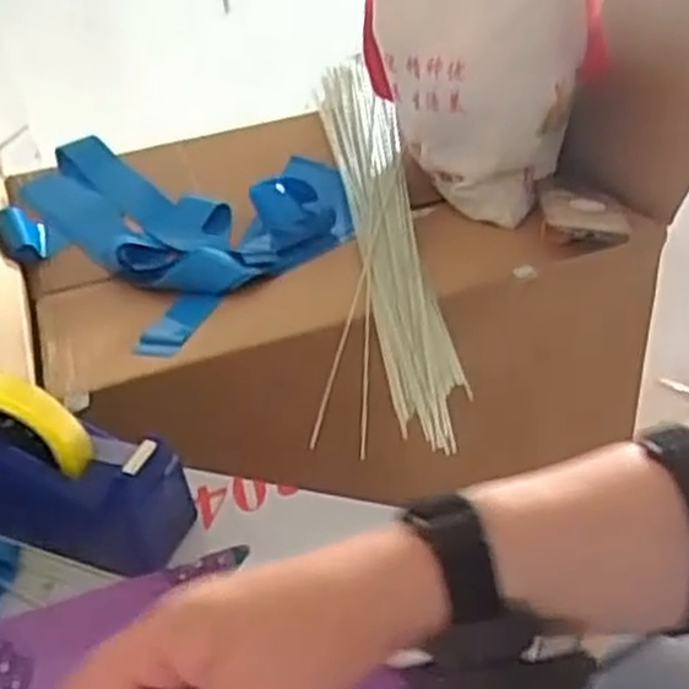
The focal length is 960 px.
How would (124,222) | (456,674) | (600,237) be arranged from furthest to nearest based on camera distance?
(124,222) > (600,237) > (456,674)

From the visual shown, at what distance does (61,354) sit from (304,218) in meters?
0.28

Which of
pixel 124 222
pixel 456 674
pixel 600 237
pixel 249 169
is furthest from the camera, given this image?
pixel 249 169

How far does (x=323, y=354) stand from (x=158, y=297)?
176mm

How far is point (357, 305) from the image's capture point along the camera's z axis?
84.7 cm

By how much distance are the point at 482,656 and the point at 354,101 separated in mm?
923

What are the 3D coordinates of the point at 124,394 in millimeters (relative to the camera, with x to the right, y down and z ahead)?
(-182, 41, 809)

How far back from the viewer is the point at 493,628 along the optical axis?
1.180 feet

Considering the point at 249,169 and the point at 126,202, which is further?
the point at 249,169

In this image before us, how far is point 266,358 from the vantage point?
2.721 feet

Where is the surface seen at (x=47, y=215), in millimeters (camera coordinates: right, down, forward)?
(-300, -131, 991)

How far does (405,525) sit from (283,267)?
0.58 meters

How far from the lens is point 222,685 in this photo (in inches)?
13.61

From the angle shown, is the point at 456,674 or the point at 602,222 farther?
the point at 602,222

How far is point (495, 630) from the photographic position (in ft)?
1.18

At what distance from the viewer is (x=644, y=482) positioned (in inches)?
15.20

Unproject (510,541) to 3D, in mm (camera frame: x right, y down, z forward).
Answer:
(64, 76, 369)

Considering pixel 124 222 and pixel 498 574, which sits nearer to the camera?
pixel 498 574

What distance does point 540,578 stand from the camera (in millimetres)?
370

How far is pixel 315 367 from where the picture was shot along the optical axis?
33.29 inches

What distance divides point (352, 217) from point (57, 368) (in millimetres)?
351

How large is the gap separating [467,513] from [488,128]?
694 millimetres

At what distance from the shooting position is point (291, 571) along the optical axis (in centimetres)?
35.7
